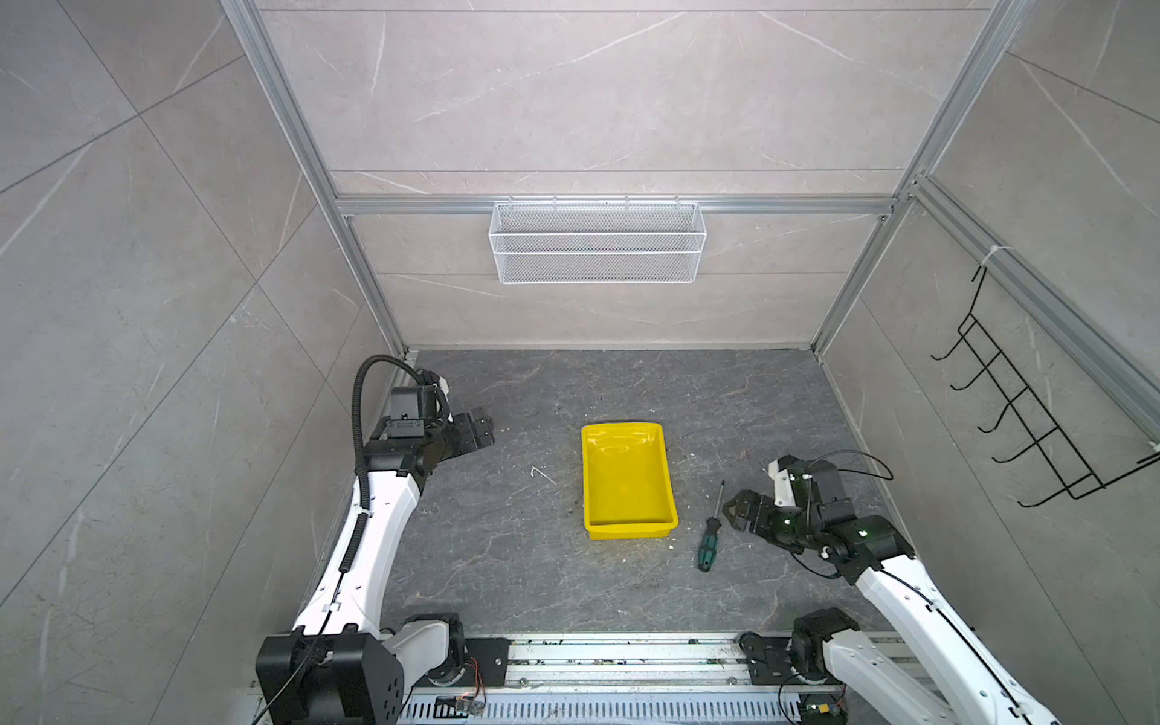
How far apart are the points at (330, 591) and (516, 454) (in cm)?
60.4
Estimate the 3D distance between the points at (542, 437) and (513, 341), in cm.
34.3
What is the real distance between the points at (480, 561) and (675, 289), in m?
0.777
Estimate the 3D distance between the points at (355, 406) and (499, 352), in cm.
68.3
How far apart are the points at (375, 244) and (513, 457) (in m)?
0.588
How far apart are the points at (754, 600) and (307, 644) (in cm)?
72.0
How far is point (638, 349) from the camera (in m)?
1.245
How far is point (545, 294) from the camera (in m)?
1.144
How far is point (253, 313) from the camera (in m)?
0.730
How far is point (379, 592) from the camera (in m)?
0.447
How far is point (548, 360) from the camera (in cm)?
120.3
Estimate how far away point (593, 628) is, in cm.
78.6
